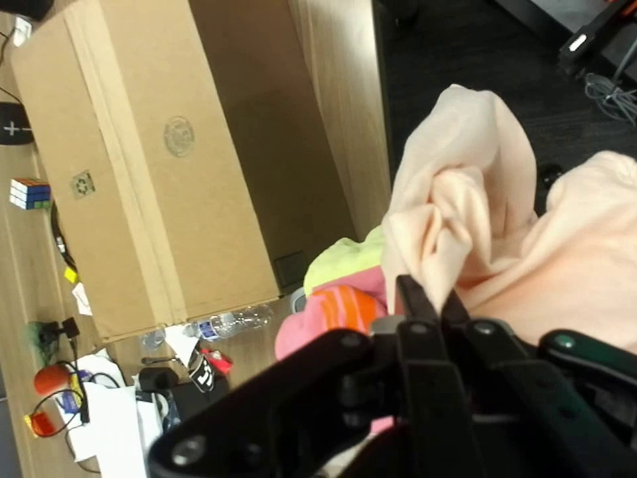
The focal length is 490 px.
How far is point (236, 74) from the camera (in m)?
0.626
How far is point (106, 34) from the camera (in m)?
0.644
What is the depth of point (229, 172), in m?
0.594
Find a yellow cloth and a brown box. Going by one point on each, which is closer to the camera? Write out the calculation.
Yellow cloth: at (350, 256), depth ≈ 45.9 cm
Brown box: at (182, 141), depth ≈ 61.8 cm
Compare the depths: 45.9 < 61.8
Closer to the camera: yellow cloth
